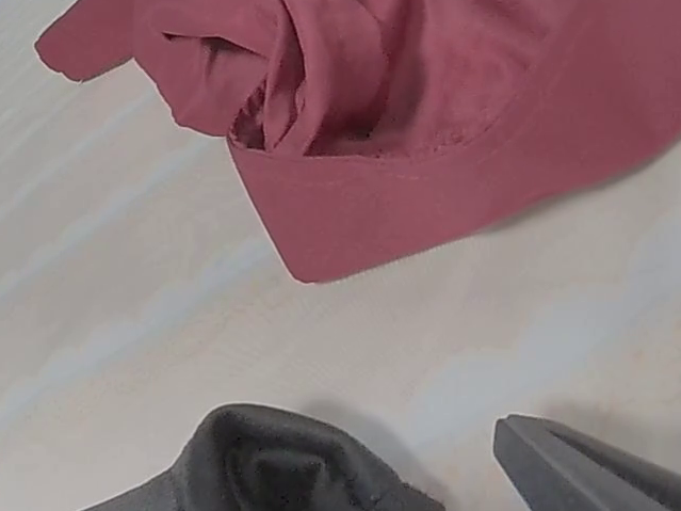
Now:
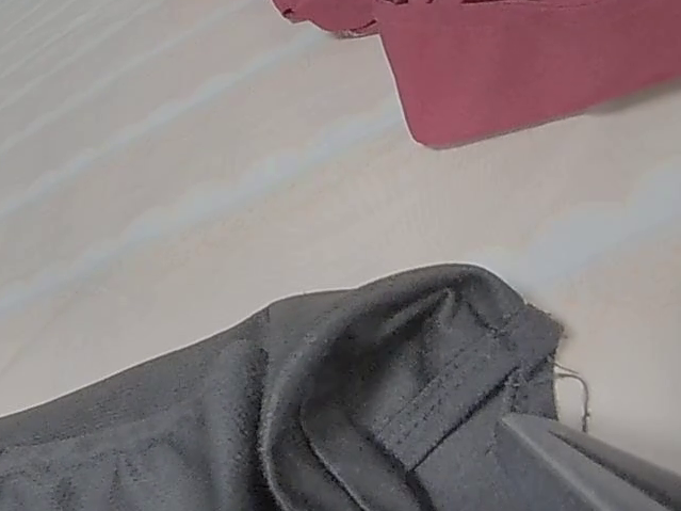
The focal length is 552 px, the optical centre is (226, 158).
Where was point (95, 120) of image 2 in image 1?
[17, 237]
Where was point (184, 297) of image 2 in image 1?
[92, 450]
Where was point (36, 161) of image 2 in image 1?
out of view
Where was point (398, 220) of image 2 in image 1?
[280, 370]
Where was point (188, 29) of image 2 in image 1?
[98, 129]
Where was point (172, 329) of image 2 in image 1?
[82, 485]
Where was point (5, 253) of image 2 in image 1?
out of view
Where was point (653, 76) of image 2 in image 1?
[538, 197]
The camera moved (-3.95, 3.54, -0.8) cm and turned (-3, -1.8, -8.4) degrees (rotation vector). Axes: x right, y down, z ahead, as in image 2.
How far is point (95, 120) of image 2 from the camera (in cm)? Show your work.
Match in image 1: (17, 237)
Lens distortion: too large to triangulate
Depth: about 32.7 cm
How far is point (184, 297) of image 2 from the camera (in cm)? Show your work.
Match in image 1: (92, 450)
Lens distortion: too large to triangulate
Depth: about 18.8 cm
